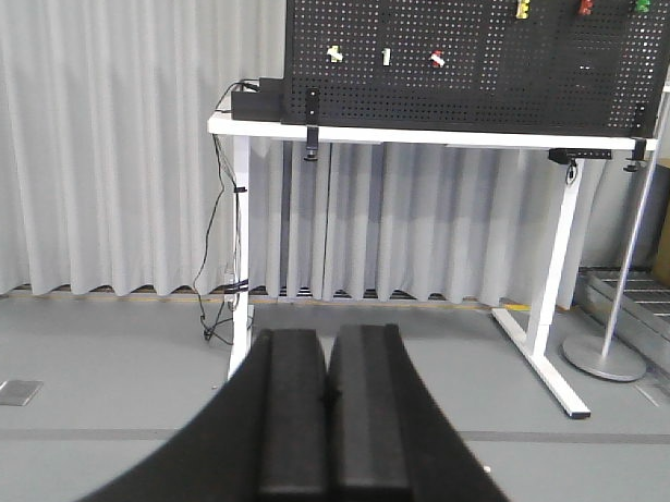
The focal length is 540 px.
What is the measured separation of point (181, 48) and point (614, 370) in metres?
1.891

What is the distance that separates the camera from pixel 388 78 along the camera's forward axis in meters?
1.307

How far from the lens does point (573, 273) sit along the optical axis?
7.560ft

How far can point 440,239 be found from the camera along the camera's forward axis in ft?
7.388

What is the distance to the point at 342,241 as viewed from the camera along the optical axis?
2204 mm

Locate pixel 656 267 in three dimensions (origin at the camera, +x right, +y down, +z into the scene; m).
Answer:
(1.319, 0.065, 2.255)

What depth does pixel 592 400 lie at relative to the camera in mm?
1767

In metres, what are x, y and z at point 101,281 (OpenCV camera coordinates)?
(-0.957, 0.125, 2.219)

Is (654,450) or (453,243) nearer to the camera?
(654,450)

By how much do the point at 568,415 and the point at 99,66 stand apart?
75.58 inches

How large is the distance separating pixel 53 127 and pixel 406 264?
1.463 metres

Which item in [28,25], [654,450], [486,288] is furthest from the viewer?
[486,288]

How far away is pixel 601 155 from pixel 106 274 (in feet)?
6.055

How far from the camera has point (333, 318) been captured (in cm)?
216.0

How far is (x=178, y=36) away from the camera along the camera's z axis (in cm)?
188.7

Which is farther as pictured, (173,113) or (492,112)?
(173,113)

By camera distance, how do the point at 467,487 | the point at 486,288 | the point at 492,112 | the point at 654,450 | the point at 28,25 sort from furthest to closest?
the point at 486,288 → the point at 28,25 → the point at 654,450 → the point at 492,112 → the point at 467,487

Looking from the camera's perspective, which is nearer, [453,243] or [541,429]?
[541,429]

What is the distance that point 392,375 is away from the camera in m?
0.096

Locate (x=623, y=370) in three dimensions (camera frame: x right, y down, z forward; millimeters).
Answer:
(994, 412, 1907)

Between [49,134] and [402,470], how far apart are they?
2231 mm

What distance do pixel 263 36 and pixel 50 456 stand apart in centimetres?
146.3

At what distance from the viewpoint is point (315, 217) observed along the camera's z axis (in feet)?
6.990
